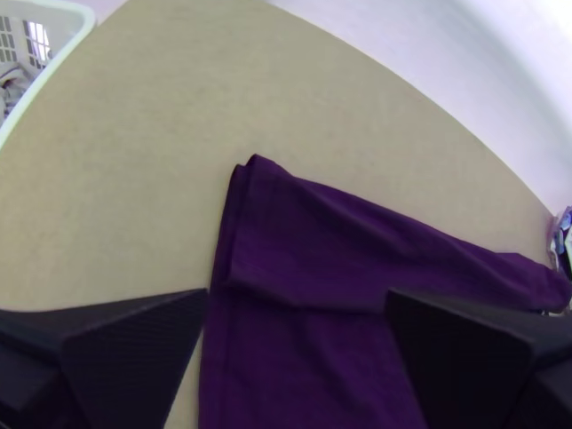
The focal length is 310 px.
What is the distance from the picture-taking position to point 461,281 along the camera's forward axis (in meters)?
0.325

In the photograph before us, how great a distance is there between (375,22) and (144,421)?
0.574 metres

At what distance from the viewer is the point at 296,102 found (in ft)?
1.080

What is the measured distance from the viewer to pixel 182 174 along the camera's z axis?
0.257 meters

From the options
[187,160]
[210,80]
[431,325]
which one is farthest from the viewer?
[210,80]

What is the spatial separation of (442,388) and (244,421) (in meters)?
0.204

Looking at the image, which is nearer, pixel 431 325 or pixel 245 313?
pixel 431 325

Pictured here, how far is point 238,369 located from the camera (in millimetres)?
221

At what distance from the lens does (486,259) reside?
1.148ft

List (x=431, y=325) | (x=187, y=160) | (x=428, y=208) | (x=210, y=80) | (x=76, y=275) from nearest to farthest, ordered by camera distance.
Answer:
(x=431, y=325) < (x=76, y=275) < (x=187, y=160) < (x=210, y=80) < (x=428, y=208)

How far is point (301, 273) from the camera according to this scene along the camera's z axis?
259 millimetres

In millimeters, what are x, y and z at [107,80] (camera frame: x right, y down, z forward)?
(-183, -137, 252)

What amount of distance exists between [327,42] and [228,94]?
192mm

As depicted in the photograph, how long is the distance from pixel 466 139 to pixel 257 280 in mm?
442

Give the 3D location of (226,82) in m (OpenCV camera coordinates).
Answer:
(-0.064, -0.142, 0.303)

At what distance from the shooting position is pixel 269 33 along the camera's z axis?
350 mm

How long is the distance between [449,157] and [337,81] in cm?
20.9

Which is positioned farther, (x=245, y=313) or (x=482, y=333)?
(x=245, y=313)

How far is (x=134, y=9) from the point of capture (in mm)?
286

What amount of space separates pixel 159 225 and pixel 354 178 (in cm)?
20.7

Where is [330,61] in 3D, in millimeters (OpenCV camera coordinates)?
(59, -207, 375)

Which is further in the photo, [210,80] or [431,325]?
[210,80]

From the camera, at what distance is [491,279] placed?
1.101 feet
